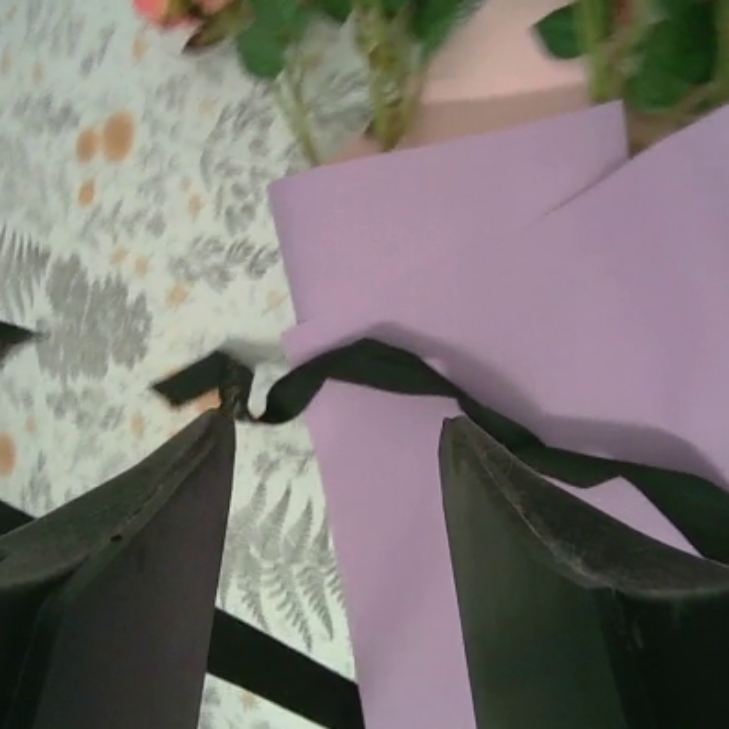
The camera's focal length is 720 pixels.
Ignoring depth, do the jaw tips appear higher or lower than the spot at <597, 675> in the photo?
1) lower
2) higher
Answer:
2
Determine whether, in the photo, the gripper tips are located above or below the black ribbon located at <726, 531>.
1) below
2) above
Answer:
2
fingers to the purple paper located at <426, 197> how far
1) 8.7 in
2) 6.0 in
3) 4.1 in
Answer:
1
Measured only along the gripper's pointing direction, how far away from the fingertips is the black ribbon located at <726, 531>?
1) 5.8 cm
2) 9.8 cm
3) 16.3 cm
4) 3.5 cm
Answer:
4
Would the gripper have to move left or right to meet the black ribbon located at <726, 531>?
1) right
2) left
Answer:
1
